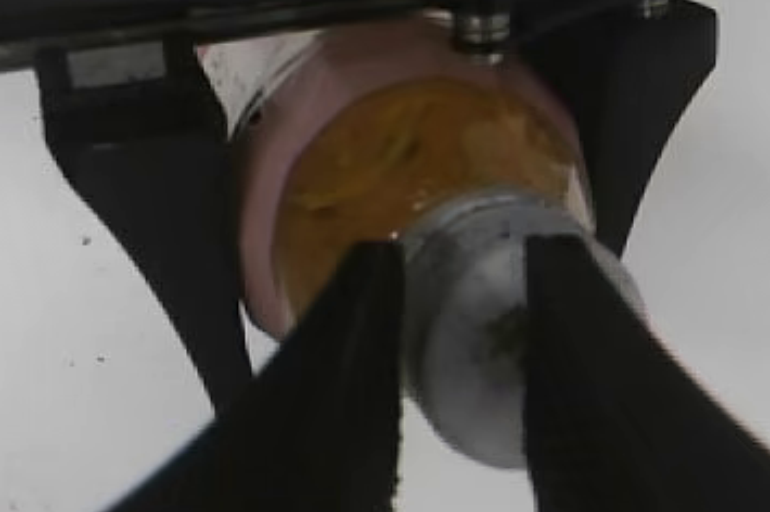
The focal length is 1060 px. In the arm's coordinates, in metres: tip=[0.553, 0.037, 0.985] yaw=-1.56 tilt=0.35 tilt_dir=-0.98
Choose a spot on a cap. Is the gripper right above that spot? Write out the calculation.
Cap: pixel (478, 348)
Where the gripper would land: (470, 324)
Error right in the image ~ -0.002 m
Error up in the image ~ 0.002 m
Image right, in the arm's axes = (cos(yaw), sin(yaw)) = (cos(-1.56), sin(-1.56)) = (0.011, -1.000)
Image up, in the arm's axes = (-sin(yaw), cos(yaw)) = (1.000, 0.011)
Move = error right * image right + error up * image up = -0.002 * (0.011, -1.000) + 0.002 * (1.000, 0.011) = (0.002, 0.002) m
Goal = tip + move = (0.553, 0.037) + (0.002, 0.002) = (0.555, 0.039) m
Length of the move = sqrt(0.002**2 + 0.002**2) = 0.003 m
Lined up (within 0.02 m)? 0.003 < 0.02, so yes
